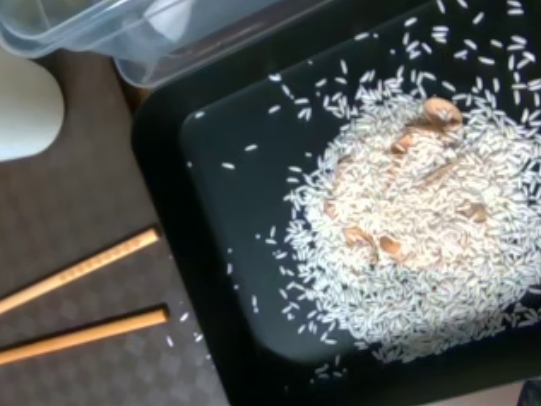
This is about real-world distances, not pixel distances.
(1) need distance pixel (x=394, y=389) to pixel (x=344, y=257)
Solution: Straight line: 0.071 m.
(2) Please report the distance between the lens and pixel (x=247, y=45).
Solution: 0.282 m or so.
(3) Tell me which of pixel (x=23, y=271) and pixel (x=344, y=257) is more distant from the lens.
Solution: Pixel (x=23, y=271) is the more distant one.
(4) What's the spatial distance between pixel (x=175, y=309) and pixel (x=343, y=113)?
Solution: My estimate is 0.146 m.
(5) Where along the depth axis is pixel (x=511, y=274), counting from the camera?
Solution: Somewhere near 0.278 m.
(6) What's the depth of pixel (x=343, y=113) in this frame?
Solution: 0.293 m from the camera.
